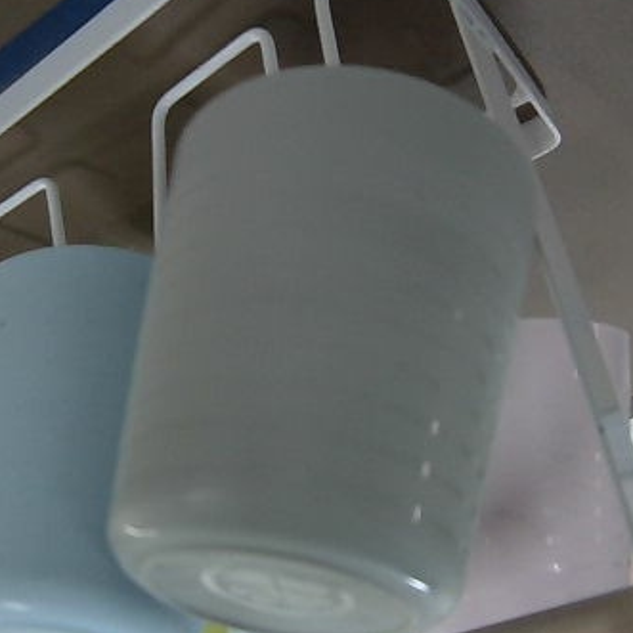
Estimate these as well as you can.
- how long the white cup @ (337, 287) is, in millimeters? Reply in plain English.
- The true length of the white cup @ (337, 287), not its pixel size, is 102 millimeters.
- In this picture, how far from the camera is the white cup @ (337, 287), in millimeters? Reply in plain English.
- Seen from the camera, the white cup @ (337, 287) lies at a depth of 144 millimeters.
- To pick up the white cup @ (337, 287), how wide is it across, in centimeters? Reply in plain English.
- The white cup @ (337, 287) has a width of 6.5 centimeters.
